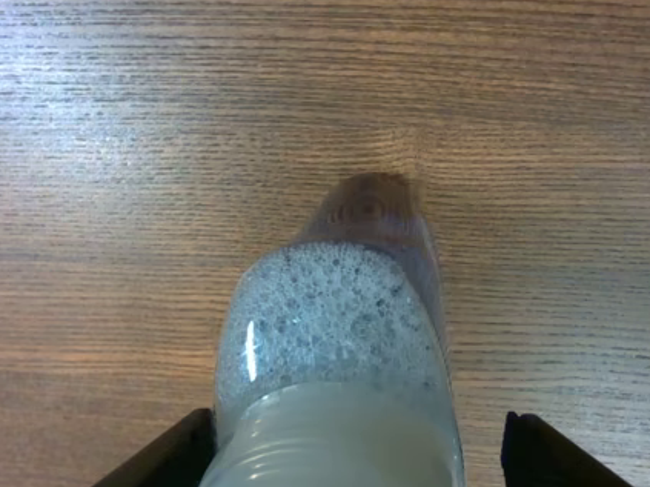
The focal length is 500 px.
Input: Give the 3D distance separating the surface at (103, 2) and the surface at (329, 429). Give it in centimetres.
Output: 17.0 cm
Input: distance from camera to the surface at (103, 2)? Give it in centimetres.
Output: 18.0 cm
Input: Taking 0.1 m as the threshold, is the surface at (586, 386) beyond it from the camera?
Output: Yep
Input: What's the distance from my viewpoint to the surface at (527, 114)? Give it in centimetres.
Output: 16.5 cm
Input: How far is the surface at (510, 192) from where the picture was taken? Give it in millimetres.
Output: 173 mm
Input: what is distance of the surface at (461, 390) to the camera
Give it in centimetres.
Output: 19.7 cm
